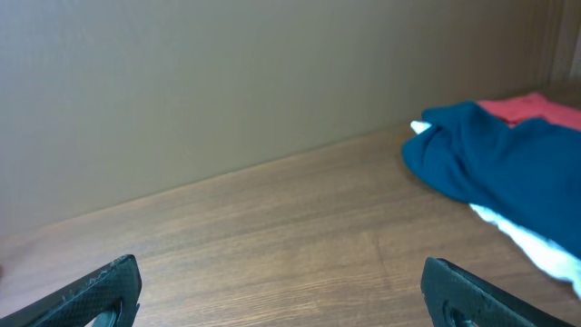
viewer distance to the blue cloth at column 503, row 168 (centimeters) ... 32.5
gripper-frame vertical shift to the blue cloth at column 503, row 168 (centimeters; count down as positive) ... +6.9
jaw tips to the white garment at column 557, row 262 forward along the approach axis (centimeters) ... 12.6
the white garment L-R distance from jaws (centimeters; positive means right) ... +23.6
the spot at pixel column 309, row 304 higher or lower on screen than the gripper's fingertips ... lower
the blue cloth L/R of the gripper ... right
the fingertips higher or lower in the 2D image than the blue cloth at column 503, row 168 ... lower
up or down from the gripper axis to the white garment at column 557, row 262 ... down
